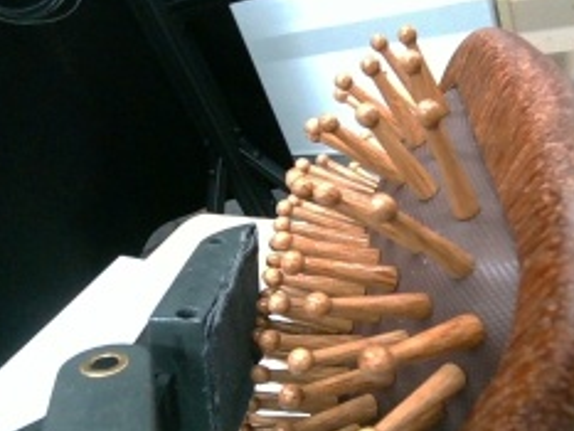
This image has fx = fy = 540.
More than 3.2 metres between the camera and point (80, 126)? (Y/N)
N
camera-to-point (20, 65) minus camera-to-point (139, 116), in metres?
-0.20
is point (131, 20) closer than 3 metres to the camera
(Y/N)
Y
